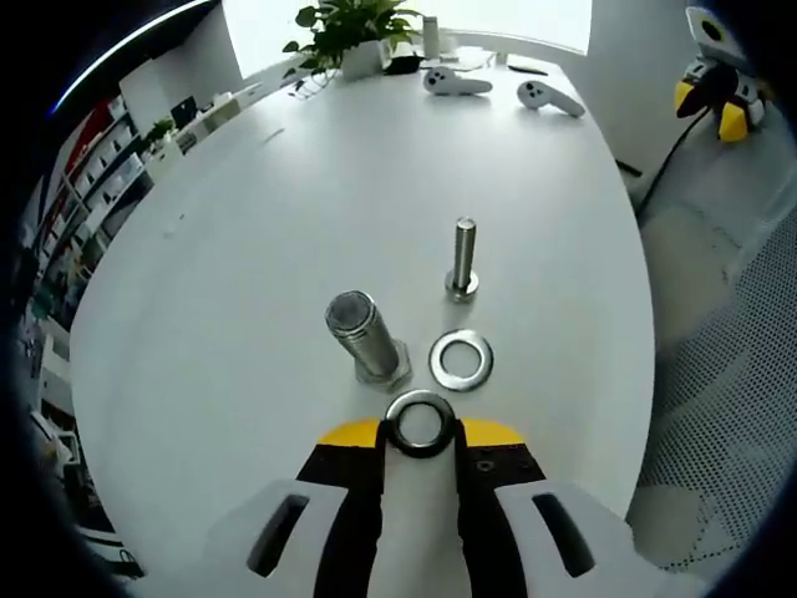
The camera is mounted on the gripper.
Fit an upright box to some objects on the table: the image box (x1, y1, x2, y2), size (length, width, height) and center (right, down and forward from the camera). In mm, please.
thick metal bolt: [325, 290, 411, 390]; [24, 21, 67]; [-10, 24, 118] mm
thin metal screw: [453, 218, 477, 290]; [9, 7, 61]; [34, -17, 139] mm
thick metal bolt: [446, 218, 478, 303]; [19, 13, 61]; [36, -18, 138] mm

